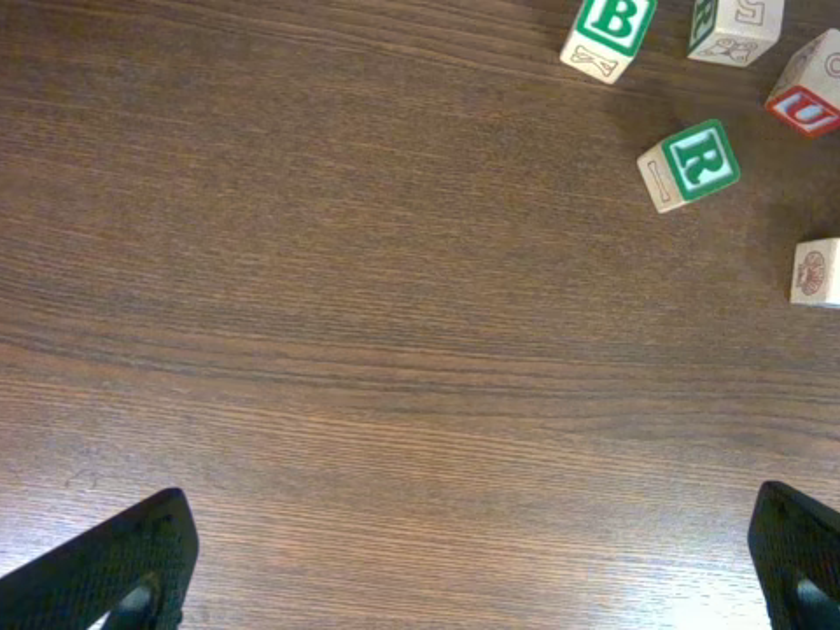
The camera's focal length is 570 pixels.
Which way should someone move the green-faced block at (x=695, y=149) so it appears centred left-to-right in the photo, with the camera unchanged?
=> Left
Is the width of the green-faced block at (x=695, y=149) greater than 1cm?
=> Yes
